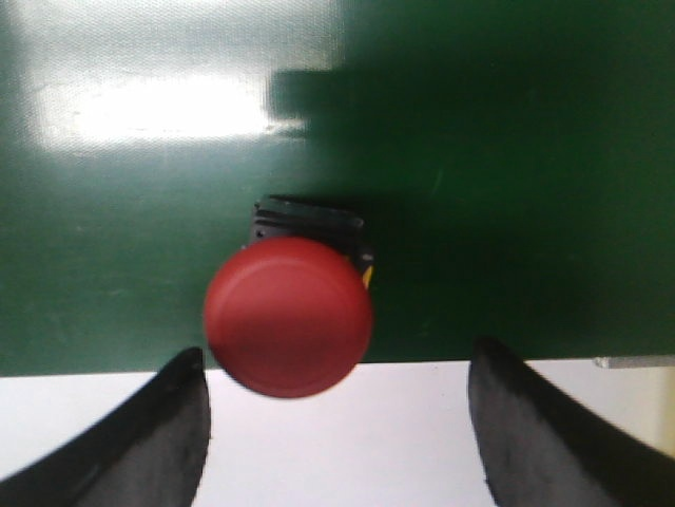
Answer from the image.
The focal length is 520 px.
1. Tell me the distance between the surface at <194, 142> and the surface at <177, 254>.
4.0 cm
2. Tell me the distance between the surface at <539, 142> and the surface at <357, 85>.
6.6 cm
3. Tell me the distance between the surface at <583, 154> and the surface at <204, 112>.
13.2 cm
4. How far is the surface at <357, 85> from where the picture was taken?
17.5 cm
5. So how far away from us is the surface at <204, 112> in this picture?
17.7 cm
